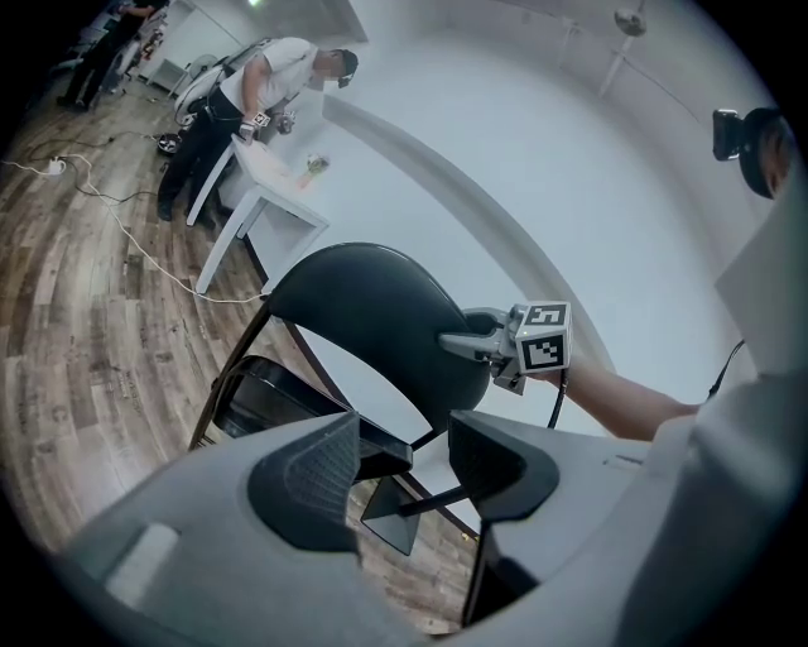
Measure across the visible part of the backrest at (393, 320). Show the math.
Physical size ≈ 17.9 cm
Edge pixels: (364, 362), (427, 273)
Size in pixels = √((427 − 364)² + (362 − 273)²) = 109 px
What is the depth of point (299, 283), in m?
0.269
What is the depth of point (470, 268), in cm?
99.6
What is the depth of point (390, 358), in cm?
32.1
